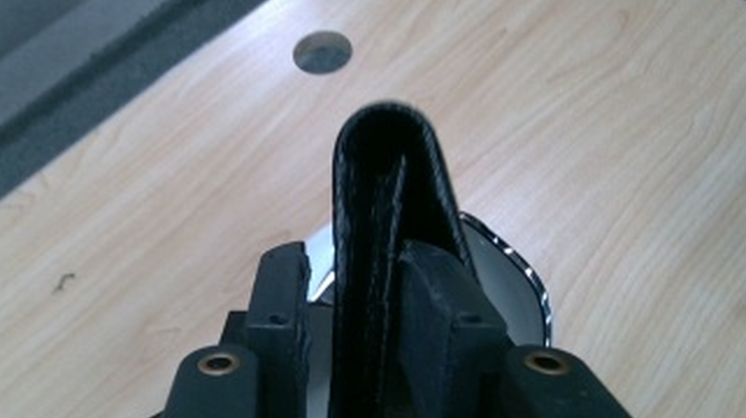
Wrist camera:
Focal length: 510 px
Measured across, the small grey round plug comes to 0.05 m.
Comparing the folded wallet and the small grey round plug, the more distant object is the small grey round plug.
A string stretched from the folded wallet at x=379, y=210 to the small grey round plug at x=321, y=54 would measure 0.36 m.
